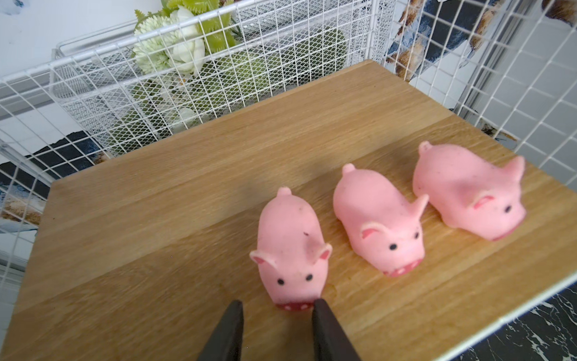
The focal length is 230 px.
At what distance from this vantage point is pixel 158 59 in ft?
0.697

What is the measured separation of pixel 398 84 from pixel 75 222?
25.3cm

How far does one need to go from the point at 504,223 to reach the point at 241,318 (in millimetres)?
113

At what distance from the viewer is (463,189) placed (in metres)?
0.103

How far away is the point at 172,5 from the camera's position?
0.668ft

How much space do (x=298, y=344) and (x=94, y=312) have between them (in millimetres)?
102

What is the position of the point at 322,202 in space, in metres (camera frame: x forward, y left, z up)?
(0.133, -0.019, -0.012)

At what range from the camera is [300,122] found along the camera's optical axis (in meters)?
0.176

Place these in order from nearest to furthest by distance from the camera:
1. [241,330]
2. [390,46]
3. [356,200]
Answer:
1. [241,330]
2. [356,200]
3. [390,46]

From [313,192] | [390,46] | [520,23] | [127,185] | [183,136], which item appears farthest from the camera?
[520,23]

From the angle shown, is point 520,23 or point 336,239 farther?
point 520,23

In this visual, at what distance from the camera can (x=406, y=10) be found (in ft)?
1.442

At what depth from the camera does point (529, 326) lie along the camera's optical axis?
0.427m

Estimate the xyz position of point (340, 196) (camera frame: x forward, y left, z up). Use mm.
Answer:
(111, -25, -7)

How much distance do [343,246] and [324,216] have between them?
1.8cm

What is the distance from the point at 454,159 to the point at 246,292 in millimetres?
113

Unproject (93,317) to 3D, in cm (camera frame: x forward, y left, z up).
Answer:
(10.9, 9.6, -6.3)

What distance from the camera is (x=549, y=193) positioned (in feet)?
0.403

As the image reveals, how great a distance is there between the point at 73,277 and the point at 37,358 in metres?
0.034

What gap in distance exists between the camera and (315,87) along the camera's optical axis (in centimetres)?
20.1

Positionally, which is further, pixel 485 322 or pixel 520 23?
pixel 520 23

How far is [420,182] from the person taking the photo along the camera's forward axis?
0.391 ft

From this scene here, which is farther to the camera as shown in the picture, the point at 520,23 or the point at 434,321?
the point at 520,23
